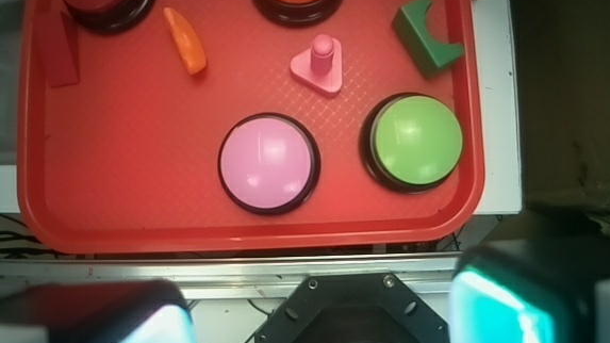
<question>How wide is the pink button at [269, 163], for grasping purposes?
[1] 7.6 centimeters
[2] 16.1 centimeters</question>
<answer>1</answer>
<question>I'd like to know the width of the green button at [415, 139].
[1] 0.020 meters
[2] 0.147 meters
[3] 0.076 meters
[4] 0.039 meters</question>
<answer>3</answer>
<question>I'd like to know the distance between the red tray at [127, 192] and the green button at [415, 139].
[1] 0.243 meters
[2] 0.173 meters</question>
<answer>1</answer>
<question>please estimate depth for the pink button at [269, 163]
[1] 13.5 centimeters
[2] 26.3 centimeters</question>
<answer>2</answer>
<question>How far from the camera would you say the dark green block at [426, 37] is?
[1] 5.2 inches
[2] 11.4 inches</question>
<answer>2</answer>
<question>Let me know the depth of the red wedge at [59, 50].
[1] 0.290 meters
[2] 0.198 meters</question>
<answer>1</answer>
